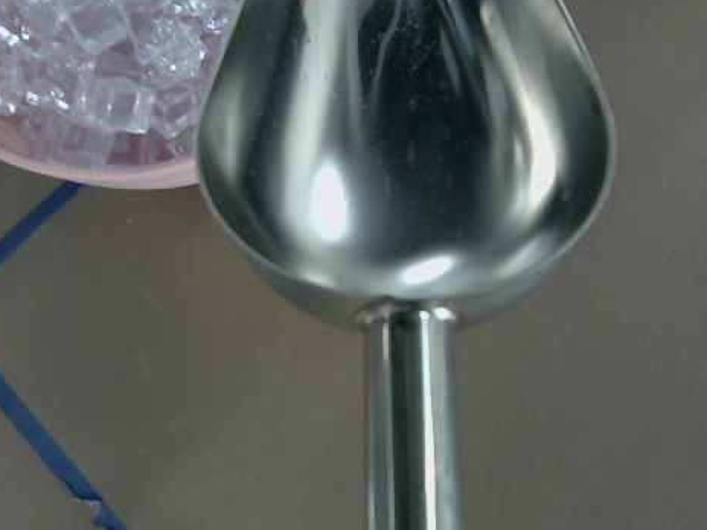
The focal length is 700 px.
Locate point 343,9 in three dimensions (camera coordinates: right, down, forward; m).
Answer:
(-0.003, -0.066, 0.179)

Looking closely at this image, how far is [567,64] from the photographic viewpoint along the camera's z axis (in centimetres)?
16.9

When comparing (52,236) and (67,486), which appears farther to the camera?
(52,236)

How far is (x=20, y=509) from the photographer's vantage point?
0.330m

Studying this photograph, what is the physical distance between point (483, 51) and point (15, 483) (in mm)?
292

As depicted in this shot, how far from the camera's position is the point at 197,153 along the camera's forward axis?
0.159 m

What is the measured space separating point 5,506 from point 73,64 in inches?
8.09

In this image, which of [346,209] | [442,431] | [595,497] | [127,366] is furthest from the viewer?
[127,366]

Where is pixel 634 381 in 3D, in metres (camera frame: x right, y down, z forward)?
(0.129, 0.053, 0.326)

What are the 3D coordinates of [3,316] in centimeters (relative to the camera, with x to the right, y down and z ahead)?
(-17.3, 2.5, 34.8)

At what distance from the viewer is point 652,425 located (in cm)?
32.2

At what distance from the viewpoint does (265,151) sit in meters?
0.167

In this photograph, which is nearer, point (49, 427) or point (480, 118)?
point (480, 118)

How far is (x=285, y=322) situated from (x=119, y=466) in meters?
0.101

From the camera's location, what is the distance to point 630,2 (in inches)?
14.20

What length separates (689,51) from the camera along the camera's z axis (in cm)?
35.4

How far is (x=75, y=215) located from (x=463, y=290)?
259 millimetres

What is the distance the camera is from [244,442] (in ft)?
1.083

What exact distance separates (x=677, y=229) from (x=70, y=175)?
27.2cm

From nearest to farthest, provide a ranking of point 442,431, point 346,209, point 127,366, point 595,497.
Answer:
point 442,431
point 346,209
point 595,497
point 127,366

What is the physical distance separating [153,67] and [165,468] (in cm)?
18.3

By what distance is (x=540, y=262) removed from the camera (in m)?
0.150

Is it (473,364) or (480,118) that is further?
(473,364)
